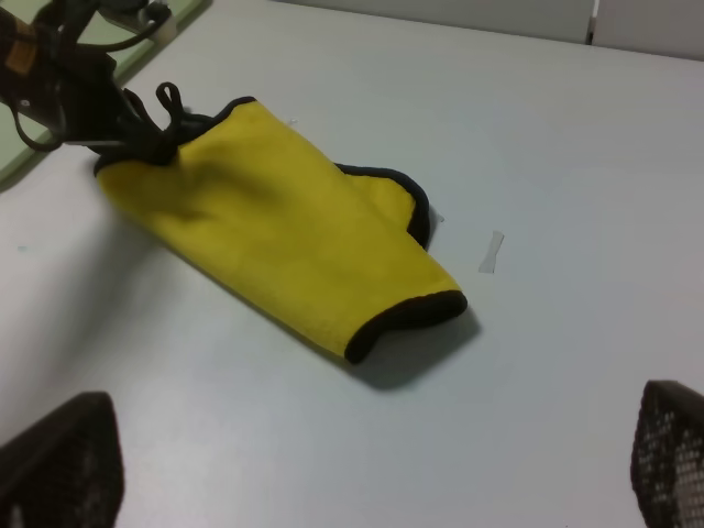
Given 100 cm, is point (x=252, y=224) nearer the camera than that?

yes

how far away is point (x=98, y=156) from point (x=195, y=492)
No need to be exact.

34 cm

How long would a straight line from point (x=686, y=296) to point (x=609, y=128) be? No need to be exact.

18 cm

